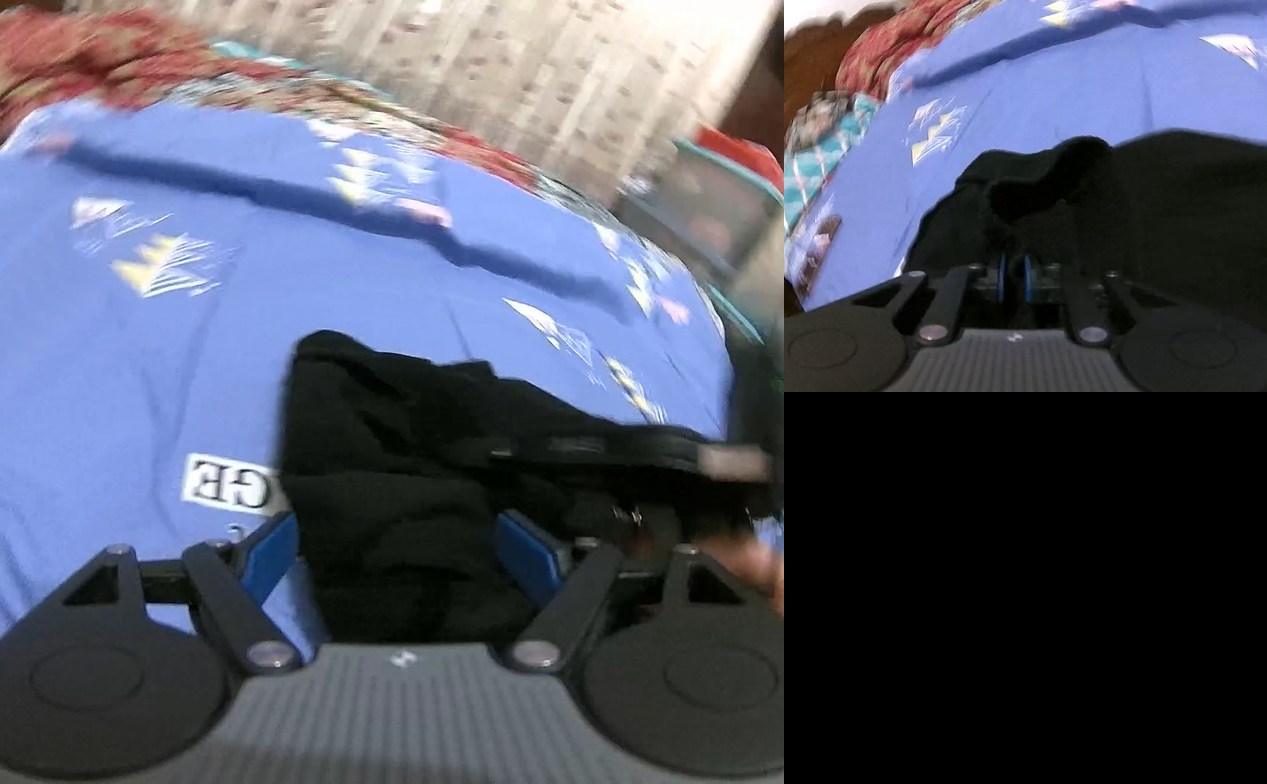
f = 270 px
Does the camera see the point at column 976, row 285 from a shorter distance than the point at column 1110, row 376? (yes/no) No.
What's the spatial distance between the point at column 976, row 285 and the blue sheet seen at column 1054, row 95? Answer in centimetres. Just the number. 34.7
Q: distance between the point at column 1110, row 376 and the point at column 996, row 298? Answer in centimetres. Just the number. 5.9
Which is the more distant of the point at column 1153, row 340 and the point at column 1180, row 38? point at column 1180, row 38
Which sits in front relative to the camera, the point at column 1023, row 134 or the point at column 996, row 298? point at column 996, row 298
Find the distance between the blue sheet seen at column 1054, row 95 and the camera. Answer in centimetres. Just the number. 38.3
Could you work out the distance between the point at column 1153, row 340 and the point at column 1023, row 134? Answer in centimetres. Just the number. 32.3
